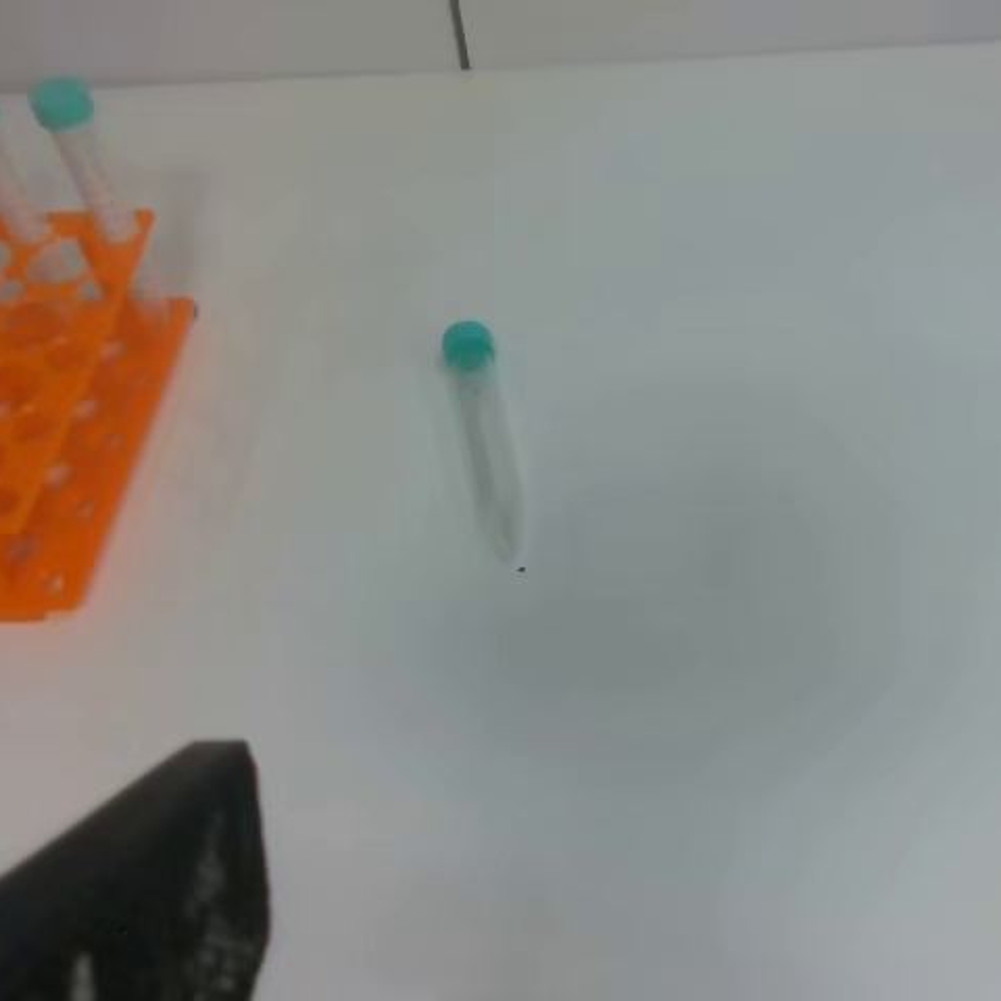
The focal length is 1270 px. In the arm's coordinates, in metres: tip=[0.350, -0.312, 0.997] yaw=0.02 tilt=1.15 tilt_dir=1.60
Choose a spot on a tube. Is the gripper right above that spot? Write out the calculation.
Tube: at (484, 443)
Going straight down, the gripper lands: below the picture
Error right in the picture ≈ -0.065 m
Error up in the picture ≈ 0.294 m
Picture right, in the arm's axes = (cos(yaw), sin(yaw)) = (cos(0.02), sin(0.02)) = (1.000, 0.020)
Picture up, in the arm's axes = (-sin(yaw), cos(yaw)) = (-0.020, 1.000)
Move = error right × picture right + error up × picture up = -0.065 × (1.000, 0.020) + 0.294 × (-0.020, 1.000) = (-0.071, 0.293) m
Goal = tip + move = (0.350, -0.312) + (-0.071, 0.293) = (0.279, -0.019) m
Length of the move = √((-0.071)² + 0.293²) = 0.301 m
Lined up (within 0.02 m)? 0.301 ≥ 0.02, so no
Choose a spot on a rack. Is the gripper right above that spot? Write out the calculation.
Rack: at (57, 438)
Going straight down, the gripper lands: below the picture
Error right in the picture ≈ -0.197 m
Error up in the picture ≈ 0.249 m
Picture right, in the arm's axes = (cos(yaw), sin(yaw)) = (cos(0.02), sin(0.02)) = (1.000, 0.020)
Picture up, in the arm's axes = (-sin(yaw), cos(yaw)) = (-0.020, 1.000)
Move = error right × picture right + error up × picture up = -0.197 × (1.000, 0.020) + 0.249 × (-0.020, 1.000) = (-0.202, 0.245) m
Goal = tip + move = (0.350, -0.312) + (-0.202, 0.245) = (0.148, -0.067) m
Length of the move = √((-0.202)² + 0.245²) = 0.318 m
Lined up (within 0.02 m)? 0.318 ≥ 0.02, so no
